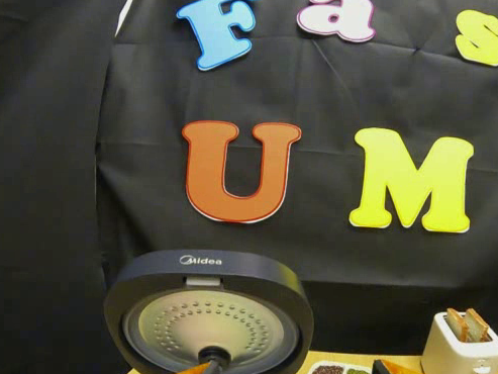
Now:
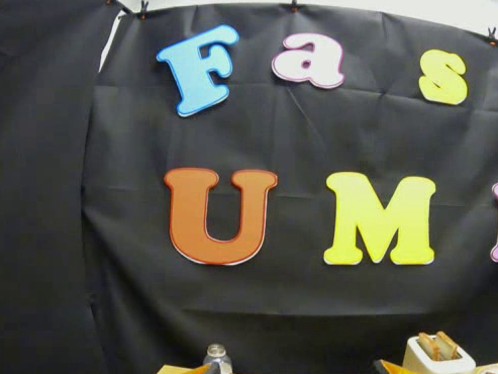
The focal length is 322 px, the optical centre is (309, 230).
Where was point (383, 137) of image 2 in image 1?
[417, 95]
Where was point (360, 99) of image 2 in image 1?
[392, 55]
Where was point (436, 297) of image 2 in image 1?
[469, 270]
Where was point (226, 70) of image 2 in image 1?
[249, 24]
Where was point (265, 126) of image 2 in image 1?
[289, 79]
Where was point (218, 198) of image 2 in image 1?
[238, 152]
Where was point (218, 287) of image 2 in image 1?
[235, 247]
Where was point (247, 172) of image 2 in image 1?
[270, 125]
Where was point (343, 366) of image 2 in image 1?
[364, 339]
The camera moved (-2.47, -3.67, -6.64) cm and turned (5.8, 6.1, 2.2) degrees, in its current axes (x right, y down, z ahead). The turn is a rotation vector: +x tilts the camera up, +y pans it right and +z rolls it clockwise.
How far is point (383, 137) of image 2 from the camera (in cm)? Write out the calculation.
Match in image 1: (417, 95)
Lens distortion: too large to triangulate
Depth ≈ 92.2 cm
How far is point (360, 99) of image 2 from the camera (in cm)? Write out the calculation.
Match in image 1: (392, 55)
Lens distortion: too large to triangulate
Depth ≈ 90.6 cm
